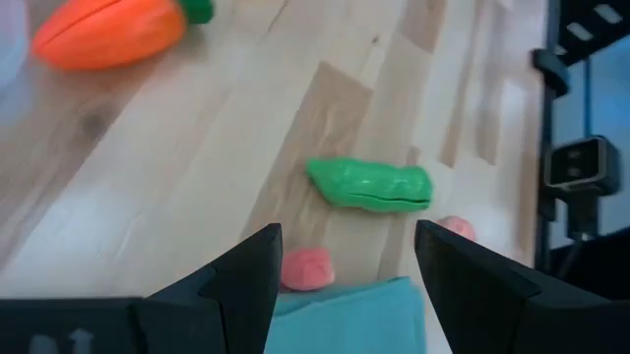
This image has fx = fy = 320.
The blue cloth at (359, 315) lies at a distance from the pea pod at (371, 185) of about 7.4 cm.
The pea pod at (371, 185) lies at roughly 19.4 cm from the camera.
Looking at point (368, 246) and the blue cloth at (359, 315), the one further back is point (368, 246).
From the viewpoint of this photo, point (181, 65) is 19.3 cm away.
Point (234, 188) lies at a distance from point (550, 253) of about 27.1 cm.
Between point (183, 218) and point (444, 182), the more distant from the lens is point (444, 182).
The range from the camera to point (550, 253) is 27.3 cm.
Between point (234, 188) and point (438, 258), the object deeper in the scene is point (234, 188).
